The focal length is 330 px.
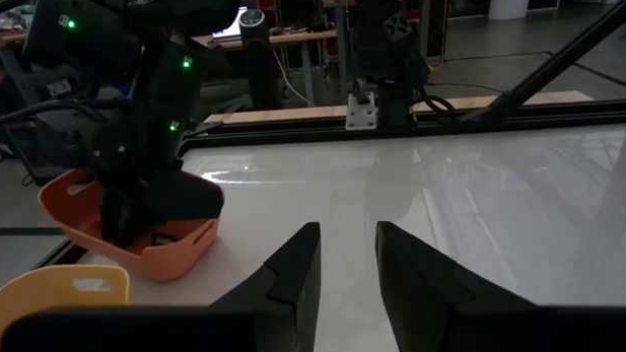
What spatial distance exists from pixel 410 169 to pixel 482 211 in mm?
113

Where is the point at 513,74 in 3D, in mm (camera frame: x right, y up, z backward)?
(1858, 938, -3006)

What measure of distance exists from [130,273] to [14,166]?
11.354 feet

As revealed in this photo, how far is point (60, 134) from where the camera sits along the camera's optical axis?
244mm

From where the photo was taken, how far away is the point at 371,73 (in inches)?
19.12

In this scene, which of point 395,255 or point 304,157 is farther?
point 304,157

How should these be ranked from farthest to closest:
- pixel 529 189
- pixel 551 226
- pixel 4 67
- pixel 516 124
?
pixel 4 67 → pixel 516 124 → pixel 529 189 → pixel 551 226

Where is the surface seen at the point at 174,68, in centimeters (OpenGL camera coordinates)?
(-11.4, 8.8, -26.9)

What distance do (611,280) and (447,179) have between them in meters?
0.183

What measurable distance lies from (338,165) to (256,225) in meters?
0.155

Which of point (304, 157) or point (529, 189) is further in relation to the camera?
point (304, 157)

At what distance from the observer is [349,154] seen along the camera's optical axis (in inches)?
19.39

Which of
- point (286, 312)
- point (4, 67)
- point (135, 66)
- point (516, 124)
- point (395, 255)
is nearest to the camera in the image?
point (286, 312)

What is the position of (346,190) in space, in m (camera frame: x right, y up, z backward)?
(0.042, -0.018, -0.411)

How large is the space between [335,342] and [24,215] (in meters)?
2.623

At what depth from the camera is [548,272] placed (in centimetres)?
26.7

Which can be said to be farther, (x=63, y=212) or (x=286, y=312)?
(x=63, y=212)

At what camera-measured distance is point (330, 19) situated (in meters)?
2.608

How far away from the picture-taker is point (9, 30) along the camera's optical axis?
2.805 metres

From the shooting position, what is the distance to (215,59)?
0.304 metres

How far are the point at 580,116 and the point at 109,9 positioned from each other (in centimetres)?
60.5

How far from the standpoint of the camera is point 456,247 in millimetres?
304

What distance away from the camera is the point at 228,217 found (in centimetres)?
38.9
